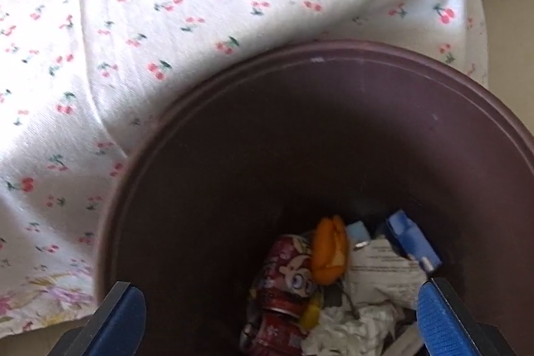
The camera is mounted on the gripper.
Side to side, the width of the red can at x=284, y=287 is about 6.1 centimeters.
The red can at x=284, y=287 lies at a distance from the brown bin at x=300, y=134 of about 18.7 centimeters.
